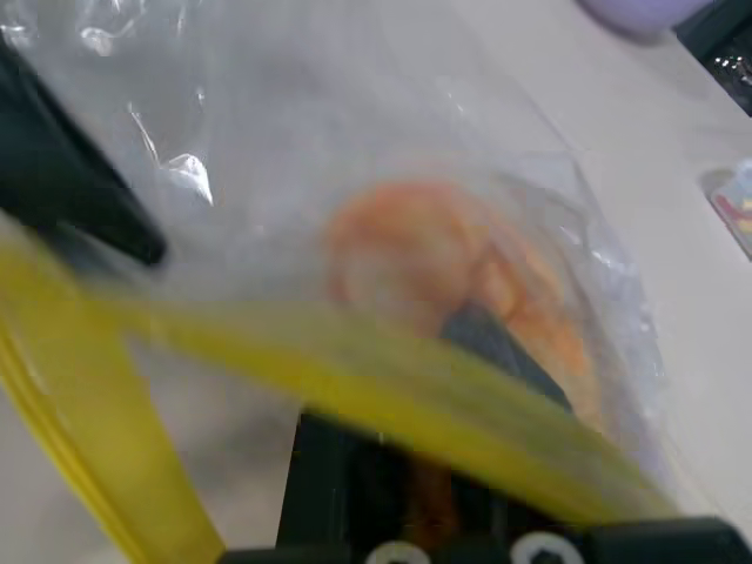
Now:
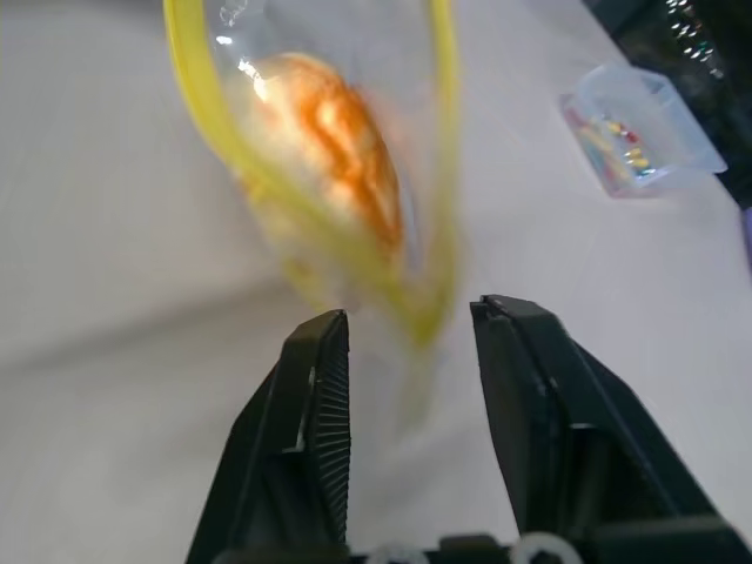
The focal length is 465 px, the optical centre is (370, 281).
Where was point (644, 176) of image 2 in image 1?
out of view
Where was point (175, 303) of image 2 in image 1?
out of view
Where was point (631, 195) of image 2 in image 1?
out of view
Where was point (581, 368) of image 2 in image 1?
on the gripper
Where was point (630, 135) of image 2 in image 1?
out of view
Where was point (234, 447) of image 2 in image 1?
on the gripper
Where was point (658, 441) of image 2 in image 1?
on the gripper
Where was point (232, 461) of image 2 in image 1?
on the gripper
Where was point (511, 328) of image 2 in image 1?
on the gripper
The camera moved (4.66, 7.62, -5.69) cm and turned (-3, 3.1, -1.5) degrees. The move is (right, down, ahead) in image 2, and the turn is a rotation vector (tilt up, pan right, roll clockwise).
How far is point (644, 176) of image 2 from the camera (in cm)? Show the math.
In image 1: out of view, so can't triangulate
Depth by eye ≈ 35.0 cm
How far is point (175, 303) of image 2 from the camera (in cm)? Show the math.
In image 1: out of view, so can't triangulate
Depth by eye ≈ 15.0 cm
